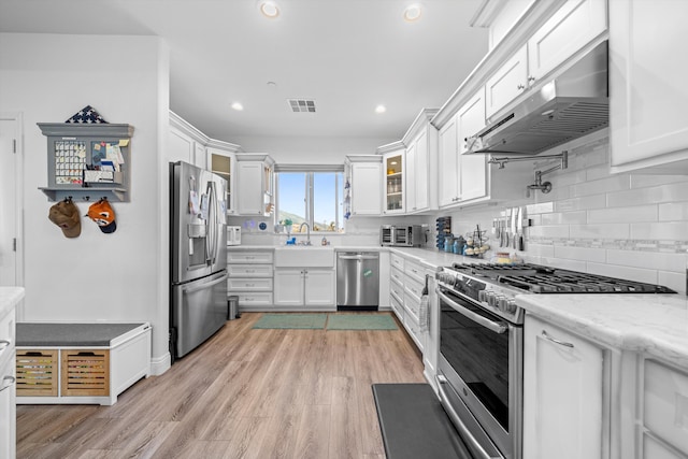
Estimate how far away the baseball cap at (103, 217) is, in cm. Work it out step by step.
Opposite edges: (91, 204), (116, 230)
True size ≈ 29.3 cm
Size in pixels = sqrt((116 - 91)^2 + (230 - 204)^2) = 36 px
Focal length ≈ 300 px
Depth = focal length * true size / size in pixels = 300 * 29.3 / 36 = 244.2 cm
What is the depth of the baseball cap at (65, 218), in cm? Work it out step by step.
Opposite edges: (68, 197), (68, 238)
True size ≈ 32.9 cm
Size in pixels = 238 - 197 = 41 px
Depth = focal length * true size / size in pixels = 300 * 32.9 / 41 = 240.7 cm
